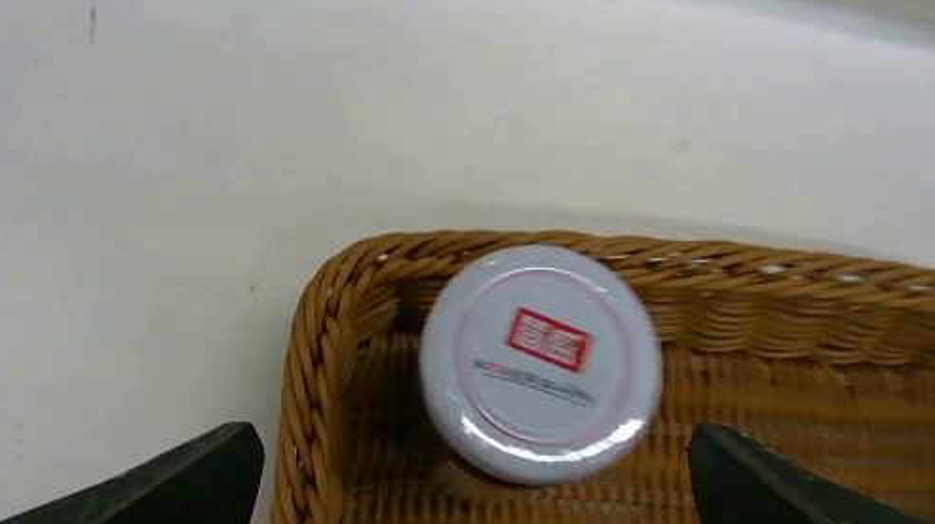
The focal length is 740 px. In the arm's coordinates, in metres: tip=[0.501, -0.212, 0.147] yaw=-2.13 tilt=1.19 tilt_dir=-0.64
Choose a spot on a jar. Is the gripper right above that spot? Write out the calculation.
Jar: at (540, 355)
Going straight down, the gripper lands at: (415, 504)
Offset right in the picture ≈ 0.022 m
Offset up in the picture ≈ 0.027 m
Picture right, in the arm's axes = (cos(yaw), sin(yaw)) = (cos(-2.13), sin(-2.13)) = (-0.531, -0.848)
Picture up, in the arm's axes = (-sin(yaw), cos(yaw)) = (0.848, -0.531)
Move = offset right * picture right + offset up * picture up = 0.022 * (-0.531, -0.848) + 0.027 * (0.848, -0.531) = (0.011, -0.033) m
Goal = tip + move = (0.501, -0.212) + (0.011, -0.033) = (0.512, -0.245) m
Length of the move = sqrt(0.011^2 + (-0.033)^2) = 0.035 m
Lined up (within 0.02 m)? 0.035 >= 0.02, so no
